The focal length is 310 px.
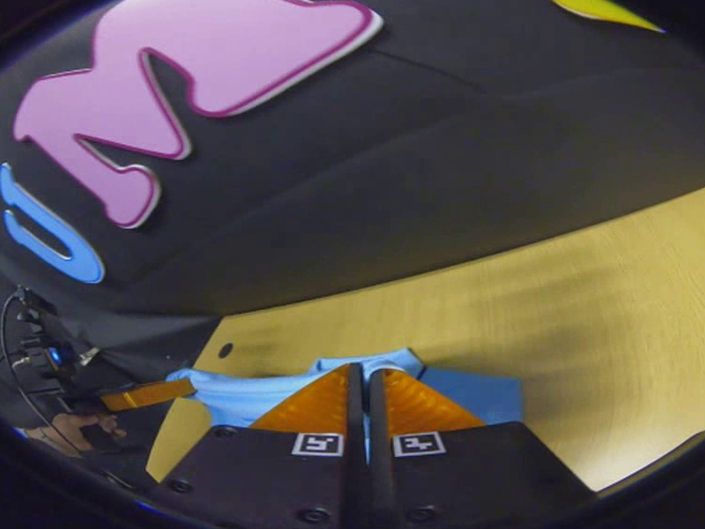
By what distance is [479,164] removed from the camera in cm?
26.3

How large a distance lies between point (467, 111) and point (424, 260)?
0.808 ft

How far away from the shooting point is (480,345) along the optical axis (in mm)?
304

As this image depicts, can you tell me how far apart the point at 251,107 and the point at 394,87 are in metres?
0.128

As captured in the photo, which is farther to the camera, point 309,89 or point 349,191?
point 349,191

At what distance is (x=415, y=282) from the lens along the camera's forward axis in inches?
17.78

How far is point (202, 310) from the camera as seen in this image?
23.75 inches

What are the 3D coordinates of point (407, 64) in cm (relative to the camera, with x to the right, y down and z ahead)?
(4.4, -18.2, 17.9)

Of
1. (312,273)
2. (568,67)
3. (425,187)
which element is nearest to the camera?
(568,67)

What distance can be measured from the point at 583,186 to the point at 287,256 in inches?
16.61

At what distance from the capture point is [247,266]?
0.453m

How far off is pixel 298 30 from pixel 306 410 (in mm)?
271

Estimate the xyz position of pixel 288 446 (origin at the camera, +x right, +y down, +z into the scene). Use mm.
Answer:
(-19, 60, 68)

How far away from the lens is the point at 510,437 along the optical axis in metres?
0.064

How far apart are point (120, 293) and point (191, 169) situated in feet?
1.486

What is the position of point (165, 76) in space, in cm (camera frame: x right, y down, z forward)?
(-17.3, -18.9, 17.2)

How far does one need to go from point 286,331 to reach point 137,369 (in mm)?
604

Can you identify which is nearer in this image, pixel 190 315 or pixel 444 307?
pixel 444 307

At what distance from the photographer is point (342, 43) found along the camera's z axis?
16.5 cm

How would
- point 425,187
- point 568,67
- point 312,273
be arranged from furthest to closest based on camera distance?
point 312,273 → point 425,187 → point 568,67

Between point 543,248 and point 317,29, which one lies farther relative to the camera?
point 543,248

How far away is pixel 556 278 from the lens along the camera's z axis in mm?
300

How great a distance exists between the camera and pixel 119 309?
545mm
